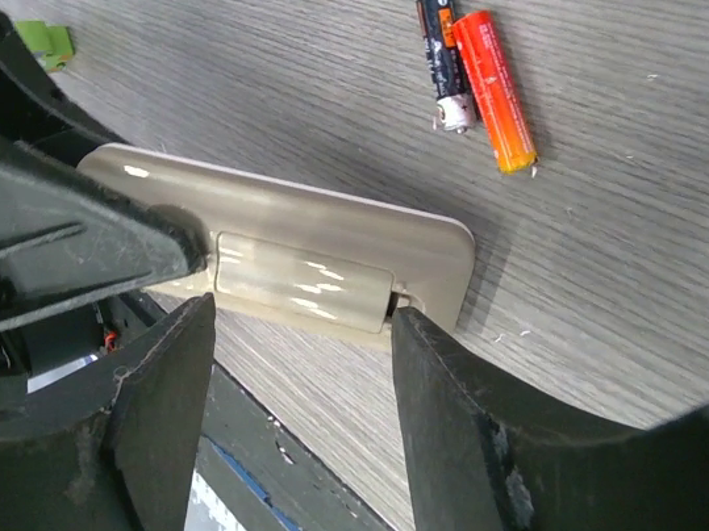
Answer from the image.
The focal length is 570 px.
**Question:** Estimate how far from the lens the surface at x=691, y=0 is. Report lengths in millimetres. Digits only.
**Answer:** 125

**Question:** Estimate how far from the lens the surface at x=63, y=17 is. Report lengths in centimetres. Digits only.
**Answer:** 33.0

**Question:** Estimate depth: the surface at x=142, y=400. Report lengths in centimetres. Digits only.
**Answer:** 8.4

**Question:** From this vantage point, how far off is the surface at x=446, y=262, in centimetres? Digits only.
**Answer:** 17.0

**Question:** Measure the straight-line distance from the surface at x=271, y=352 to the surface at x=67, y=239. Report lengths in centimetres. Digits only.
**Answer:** 13.0

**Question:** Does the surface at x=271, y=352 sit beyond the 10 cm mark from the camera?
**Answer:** Yes

